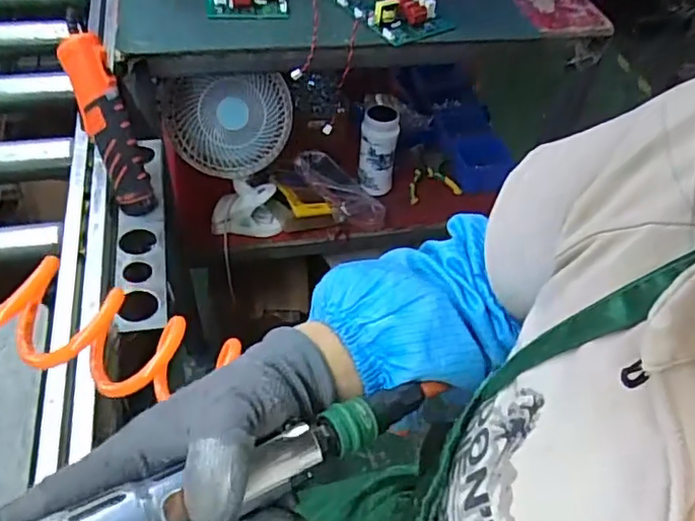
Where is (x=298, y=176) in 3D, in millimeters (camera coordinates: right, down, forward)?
(-94, -162, 1150)

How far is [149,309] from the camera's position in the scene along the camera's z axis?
58.3cm

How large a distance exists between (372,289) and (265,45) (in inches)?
21.91

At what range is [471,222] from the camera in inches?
16.12

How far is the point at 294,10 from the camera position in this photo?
84.9 cm

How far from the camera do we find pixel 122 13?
2.623ft

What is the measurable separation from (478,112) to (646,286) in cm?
115.2

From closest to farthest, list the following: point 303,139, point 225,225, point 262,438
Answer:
point 262,438, point 225,225, point 303,139

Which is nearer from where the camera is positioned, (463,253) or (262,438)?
(262,438)

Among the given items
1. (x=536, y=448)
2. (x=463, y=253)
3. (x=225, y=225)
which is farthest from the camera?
(x=225, y=225)

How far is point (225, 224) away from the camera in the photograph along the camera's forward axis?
3.620ft

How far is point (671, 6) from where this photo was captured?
2.40m

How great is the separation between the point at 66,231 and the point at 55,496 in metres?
0.44

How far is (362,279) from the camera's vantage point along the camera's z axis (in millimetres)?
363

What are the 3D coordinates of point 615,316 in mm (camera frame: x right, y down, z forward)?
(104, 22, 230)

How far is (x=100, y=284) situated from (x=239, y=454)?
390mm

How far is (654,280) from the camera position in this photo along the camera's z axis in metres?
0.22

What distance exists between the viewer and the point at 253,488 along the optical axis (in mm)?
258

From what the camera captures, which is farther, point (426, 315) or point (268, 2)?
point (268, 2)

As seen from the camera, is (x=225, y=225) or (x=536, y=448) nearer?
(x=536, y=448)

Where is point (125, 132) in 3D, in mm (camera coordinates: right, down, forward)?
(-235, -136, 631)

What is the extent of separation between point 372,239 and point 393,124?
0.23 meters

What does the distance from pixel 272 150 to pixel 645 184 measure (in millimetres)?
832
